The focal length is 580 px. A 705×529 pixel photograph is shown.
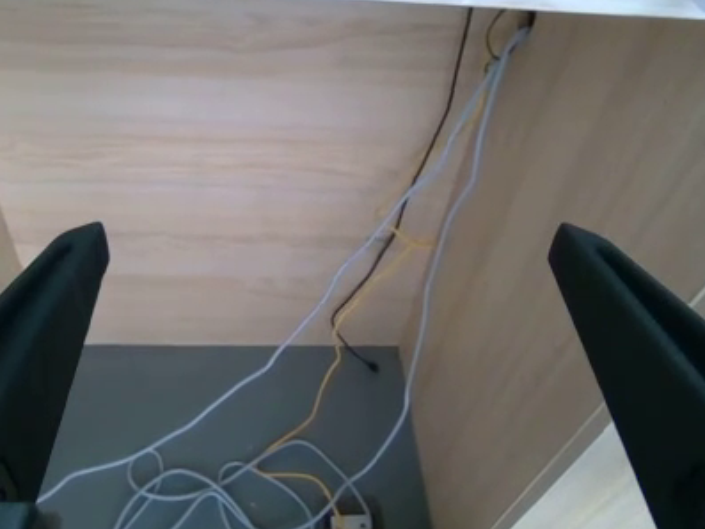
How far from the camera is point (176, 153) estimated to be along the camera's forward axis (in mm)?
797

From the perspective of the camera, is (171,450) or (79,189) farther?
(171,450)

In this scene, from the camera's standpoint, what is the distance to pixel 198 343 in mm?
1101

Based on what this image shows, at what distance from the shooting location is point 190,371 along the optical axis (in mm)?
1054

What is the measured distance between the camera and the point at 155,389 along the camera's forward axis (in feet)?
3.349

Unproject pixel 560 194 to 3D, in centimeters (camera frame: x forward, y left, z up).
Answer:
(63.1, -21.1, 7.1)

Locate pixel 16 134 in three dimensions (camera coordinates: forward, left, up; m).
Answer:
(0.738, 0.450, 0.174)

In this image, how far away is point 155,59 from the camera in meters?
0.697

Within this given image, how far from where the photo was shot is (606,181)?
56.0cm

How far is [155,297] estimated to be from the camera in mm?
998

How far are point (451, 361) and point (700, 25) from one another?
1.831ft

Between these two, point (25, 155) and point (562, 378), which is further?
point (25, 155)

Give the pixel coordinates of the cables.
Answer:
[254, 485]

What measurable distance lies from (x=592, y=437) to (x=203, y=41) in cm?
60.3

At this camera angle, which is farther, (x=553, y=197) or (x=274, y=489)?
(x=274, y=489)

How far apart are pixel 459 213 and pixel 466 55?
0.752 ft

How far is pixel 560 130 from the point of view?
2.065 ft

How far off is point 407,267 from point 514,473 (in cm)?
39.6
